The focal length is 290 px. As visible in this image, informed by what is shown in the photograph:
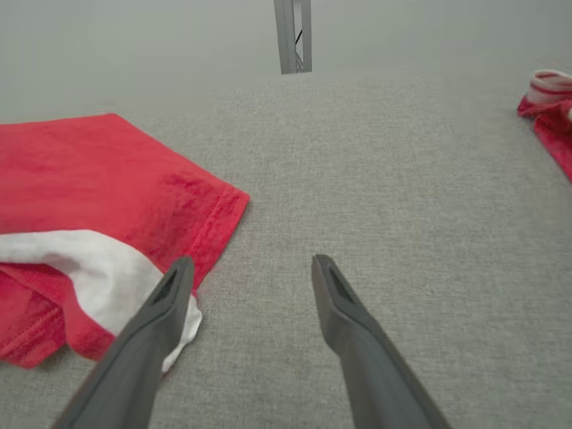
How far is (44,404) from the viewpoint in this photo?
12.6 centimetres

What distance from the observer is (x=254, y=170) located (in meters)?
0.229

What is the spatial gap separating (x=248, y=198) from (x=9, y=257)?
13.6 cm

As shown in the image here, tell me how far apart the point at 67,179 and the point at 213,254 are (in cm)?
9.8

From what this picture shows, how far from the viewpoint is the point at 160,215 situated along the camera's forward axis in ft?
0.504

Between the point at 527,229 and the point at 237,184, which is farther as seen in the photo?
the point at 237,184

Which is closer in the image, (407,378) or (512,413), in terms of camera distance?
(407,378)

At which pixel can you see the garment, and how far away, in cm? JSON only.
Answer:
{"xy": [16, 196], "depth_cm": 14.8}

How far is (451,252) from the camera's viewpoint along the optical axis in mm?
167

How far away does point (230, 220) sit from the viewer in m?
0.185

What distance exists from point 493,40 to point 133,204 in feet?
2.404

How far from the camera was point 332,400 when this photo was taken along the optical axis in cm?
12.4

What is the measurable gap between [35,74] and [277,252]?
887 mm

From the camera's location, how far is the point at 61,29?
2.008 feet

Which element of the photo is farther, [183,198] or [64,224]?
[183,198]

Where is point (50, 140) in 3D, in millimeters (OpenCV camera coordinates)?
(-161, -51, 185)

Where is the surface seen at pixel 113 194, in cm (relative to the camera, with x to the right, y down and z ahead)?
(-9.6, -1.2, 15.4)

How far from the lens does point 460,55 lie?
2.072 ft
